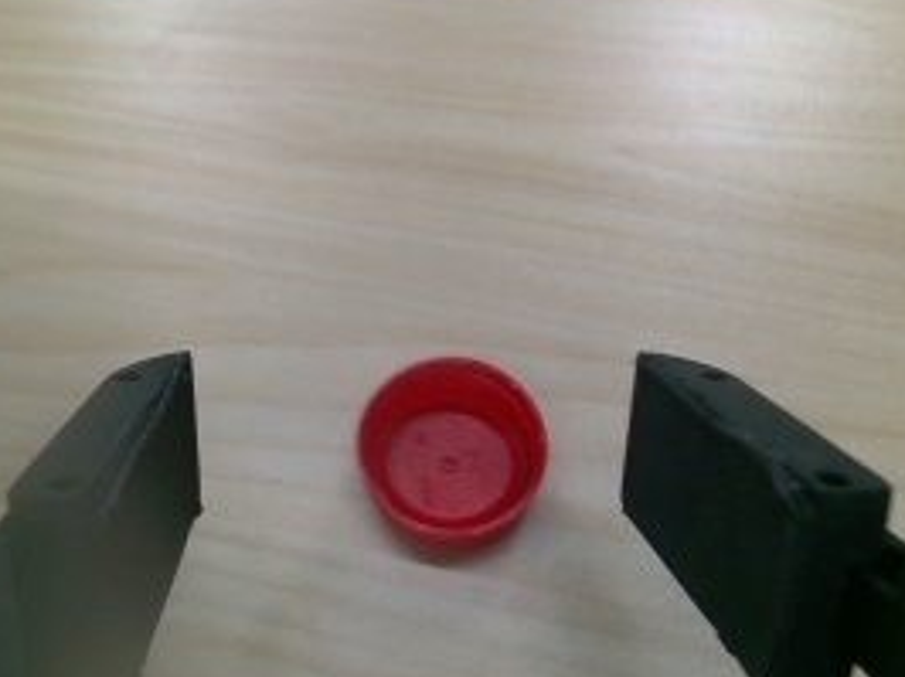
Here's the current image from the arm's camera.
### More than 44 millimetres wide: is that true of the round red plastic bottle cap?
no

